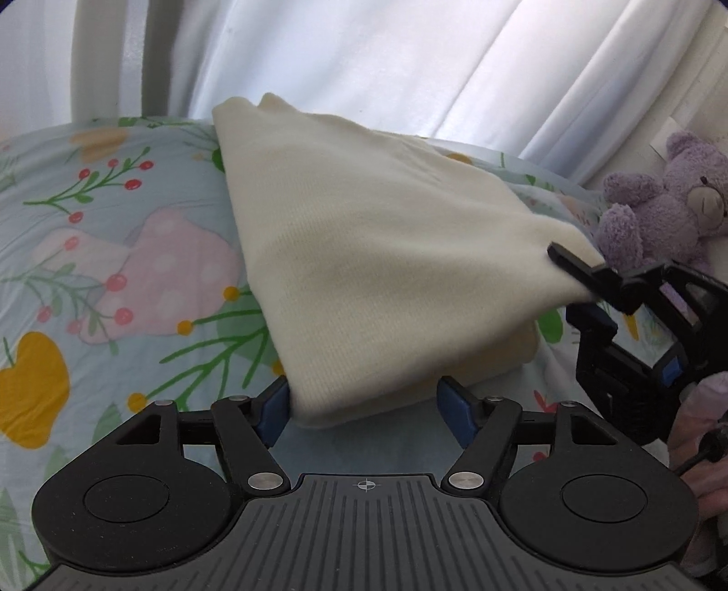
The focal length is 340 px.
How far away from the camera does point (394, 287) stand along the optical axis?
0.145 metres

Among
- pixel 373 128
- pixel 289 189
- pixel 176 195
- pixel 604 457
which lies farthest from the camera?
pixel 373 128

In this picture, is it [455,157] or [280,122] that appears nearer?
[280,122]

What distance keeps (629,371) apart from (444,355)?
0.409 ft

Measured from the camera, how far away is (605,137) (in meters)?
0.536

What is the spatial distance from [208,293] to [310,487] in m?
0.151

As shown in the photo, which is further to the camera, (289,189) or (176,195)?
(176,195)

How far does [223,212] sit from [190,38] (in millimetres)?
220

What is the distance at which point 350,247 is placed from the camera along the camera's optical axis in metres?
0.152

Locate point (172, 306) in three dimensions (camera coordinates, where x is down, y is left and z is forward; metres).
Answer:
(0.003, 0.107, 0.167)

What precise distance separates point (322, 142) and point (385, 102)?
244 mm

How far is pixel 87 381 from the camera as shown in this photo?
0.125m

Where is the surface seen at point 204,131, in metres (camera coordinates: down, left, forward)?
(-0.156, 0.148, 0.260)

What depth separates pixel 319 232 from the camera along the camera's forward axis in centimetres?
15.8

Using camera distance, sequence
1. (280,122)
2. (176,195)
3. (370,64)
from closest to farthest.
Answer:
(176,195)
(280,122)
(370,64)

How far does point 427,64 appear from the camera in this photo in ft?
1.182

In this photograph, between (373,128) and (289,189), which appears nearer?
(289,189)

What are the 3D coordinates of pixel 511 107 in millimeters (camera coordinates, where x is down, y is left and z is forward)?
(-304, -229, 438)

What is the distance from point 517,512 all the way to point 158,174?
0.946ft

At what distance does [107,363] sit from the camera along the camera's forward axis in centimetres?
13.5

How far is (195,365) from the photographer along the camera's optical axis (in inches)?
6.14

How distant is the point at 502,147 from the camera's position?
0.512 metres

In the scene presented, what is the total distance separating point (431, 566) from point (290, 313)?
0.120 m
